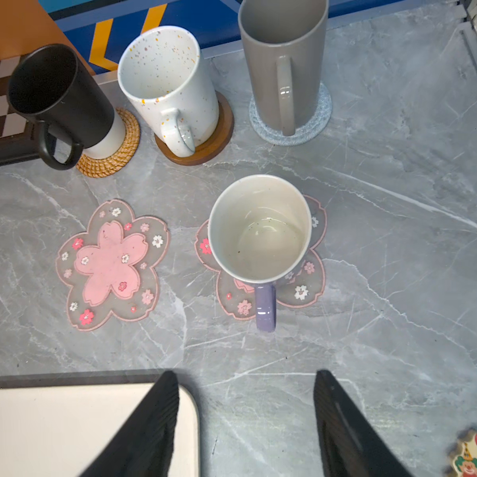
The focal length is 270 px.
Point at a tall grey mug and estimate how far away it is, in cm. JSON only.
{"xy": [281, 62], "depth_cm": 23.6}
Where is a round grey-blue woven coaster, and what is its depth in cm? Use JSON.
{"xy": [310, 123], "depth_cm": 33.2}
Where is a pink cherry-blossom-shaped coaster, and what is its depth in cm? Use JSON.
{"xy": [302, 289], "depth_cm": 28.5}
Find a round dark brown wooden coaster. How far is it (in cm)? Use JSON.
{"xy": [216, 140], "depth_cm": 34.5}
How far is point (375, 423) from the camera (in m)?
0.244
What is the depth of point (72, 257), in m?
0.348
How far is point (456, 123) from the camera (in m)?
0.305
